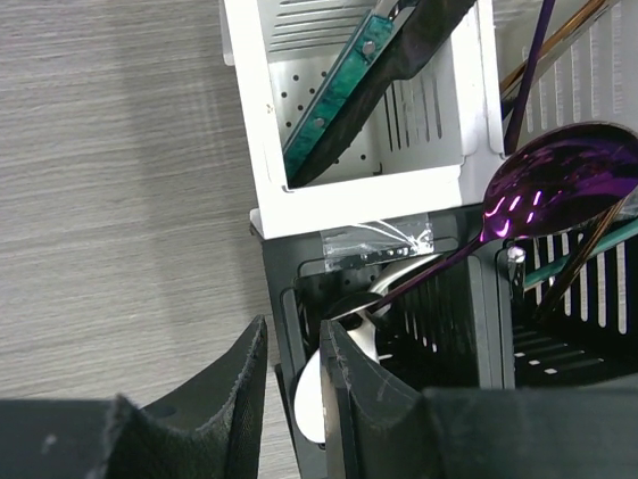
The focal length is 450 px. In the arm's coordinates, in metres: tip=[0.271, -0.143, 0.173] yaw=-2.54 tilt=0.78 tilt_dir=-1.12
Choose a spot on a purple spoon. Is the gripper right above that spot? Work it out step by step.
Purple spoon: pixel (570, 174)
Spot straight below the gripper: (286, 308)
Error right in the picture ≈ 0.089 m
Error up in the picture ≈ 0.050 m
Picture right, in the arm's axes = (cos(yaw), sin(yaw)) = (cos(-2.54), sin(-2.54)) = (-0.824, -0.566)
Picture up, in the arm's axes = (-sin(yaw), cos(yaw)) = (0.566, -0.824)
Move = error right × picture right + error up × picture up = 0.089 × (-0.824, -0.566) + 0.050 × (0.566, -0.824) = (-0.045, -0.092) m
New position = tip + move = (0.271, -0.143) + (-0.045, -0.092) = (0.226, -0.235) m
Distance to move = √((-0.045)² + (-0.092)²) = 0.102 m
Lined up (within 0.02 m)? 0.102 ≥ 0.02, so no
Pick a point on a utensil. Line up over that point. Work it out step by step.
Utensil: pixel (436, 15)
Spot straight below the gripper: (286, 308)
Error right in the picture ≈ 0.058 m
Error up in the picture ≈ 0.114 m
Picture right, in the arm's axes = (cos(yaw), sin(yaw)) = (cos(-2.54), sin(-2.54)) = (-0.824, -0.566)
Picture up, in the arm's axes = (-sin(yaw), cos(yaw)) = (0.566, -0.824)
Move = error right × picture right + error up × picture up = 0.058 × (-0.824, -0.566) + 0.114 × (0.566, -0.824) = (0.017, -0.127) m
New position = tip + move = (0.271, -0.143) + (0.017, -0.127) = (0.288, -0.270) m
Distance to move = √(0.017² + (-0.127)²) = 0.128 m
Lined up already (within 0.02 m)? 0.128 ≥ 0.02, so no
